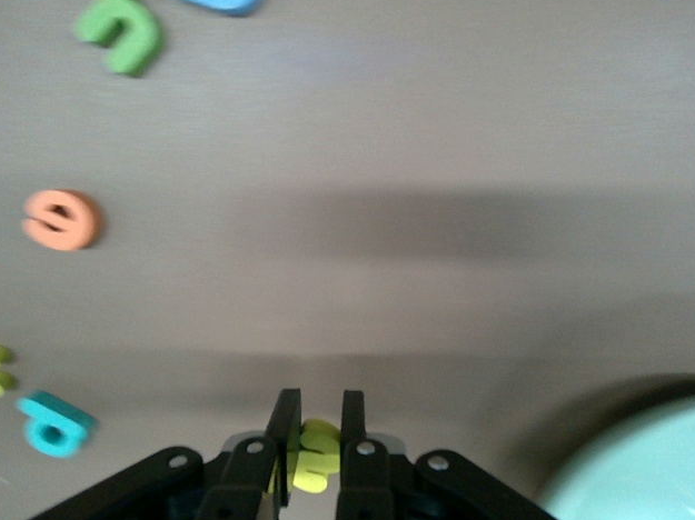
Q1. Depth of the surface at (48,63) from the viewer? In centimeters, please. A rough figure will do. Just the number.
A1. 17

Q2. So which is further, the surface at (147,29) or the surface at (18,456)?
A2. surface at (18,456)

Q3. For this image, determine the depth of the surface at (77,123). In centimeters, please. A rough figure will do. Just the number.
A3. 18

Q4. What's the 3D distance the surface at (254,68) to the surface at (310,166)? In centimeters, please. A rough figure will do. Just the number.
A4. 4

Q5. How far into the scene is the surface at (254,68), counting from the camera? In centimeters, please. A rough figure will do. Just the number.
A5. 17

